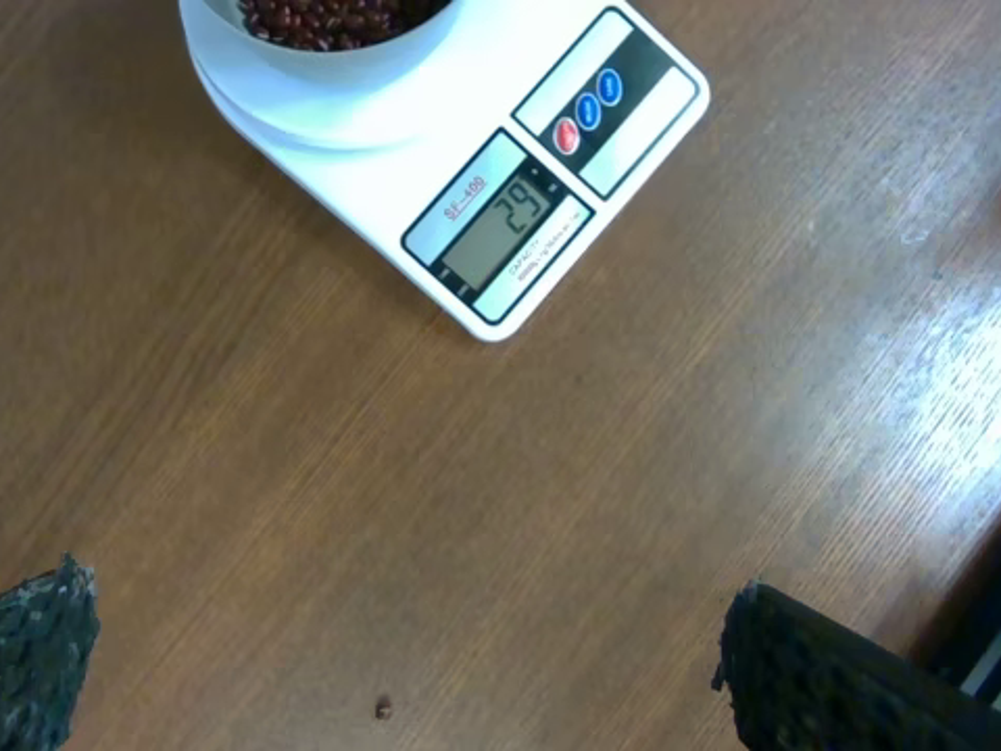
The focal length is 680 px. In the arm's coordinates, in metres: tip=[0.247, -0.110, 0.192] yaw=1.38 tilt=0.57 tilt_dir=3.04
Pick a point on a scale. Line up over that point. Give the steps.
Scale: at (476, 157)
Spot straight below the gripper: (443, 505)
Gap right in the picture ≈ 0.013 m
Gap up in the picture ≈ 0.147 m
Picture right, in the arm's axes = (cos(yaw), sin(yaw)) = (cos(1.38), sin(1.38)) = (0.190, 0.982)
Picture up, in the arm's axes = (-sin(yaw), cos(yaw)) = (-0.982, 0.190)
Move = gap right × picture right + gap up × picture up = 0.013 × (0.190, 0.982) + 0.147 × (-0.982, 0.190) = (-0.142, 0.041) m
Target = tip + move = (0.247, -0.110) + (-0.142, 0.041) = (0.105, -0.069) m
Length of the move = √((-0.142)² + 0.041²) = 0.148 m
Already lined up (within 0.02 m)? 0.148 ≥ 0.02, so no
